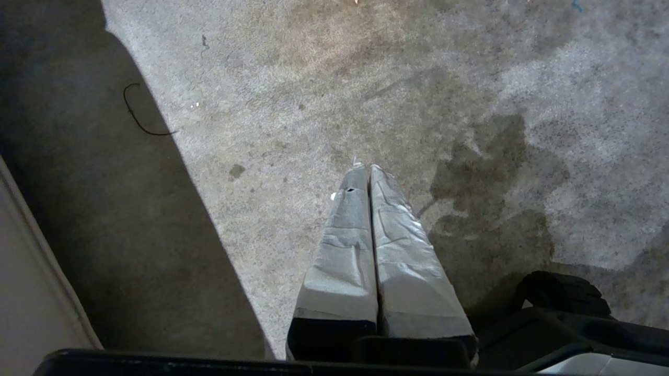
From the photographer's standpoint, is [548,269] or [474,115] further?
[548,269]

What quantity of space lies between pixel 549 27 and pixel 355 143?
325mm

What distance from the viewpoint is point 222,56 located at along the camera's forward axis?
493 mm

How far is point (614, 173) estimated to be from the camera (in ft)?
1.69

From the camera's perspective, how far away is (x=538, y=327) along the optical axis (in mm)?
335

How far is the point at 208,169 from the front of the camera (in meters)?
0.52

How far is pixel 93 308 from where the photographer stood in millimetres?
558

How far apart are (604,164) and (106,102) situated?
0.76m

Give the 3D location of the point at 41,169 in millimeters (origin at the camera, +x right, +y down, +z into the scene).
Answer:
(-452, -39, 520)

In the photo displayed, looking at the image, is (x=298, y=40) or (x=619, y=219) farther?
(x=619, y=219)

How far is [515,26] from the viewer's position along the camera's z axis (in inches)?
19.02

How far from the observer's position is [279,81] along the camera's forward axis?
1.634 ft

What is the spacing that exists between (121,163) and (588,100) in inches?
28.08

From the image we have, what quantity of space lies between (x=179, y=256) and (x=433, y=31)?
51.9 cm

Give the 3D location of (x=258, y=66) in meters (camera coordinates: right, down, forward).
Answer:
(-0.111, -0.189, 0.495)

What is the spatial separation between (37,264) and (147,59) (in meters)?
0.31

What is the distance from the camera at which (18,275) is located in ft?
1.14

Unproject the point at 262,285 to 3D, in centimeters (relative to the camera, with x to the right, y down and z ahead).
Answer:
(-11.7, 14.8, 55.1)

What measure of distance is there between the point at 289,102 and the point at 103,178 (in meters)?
0.31

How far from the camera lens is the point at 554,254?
540 millimetres
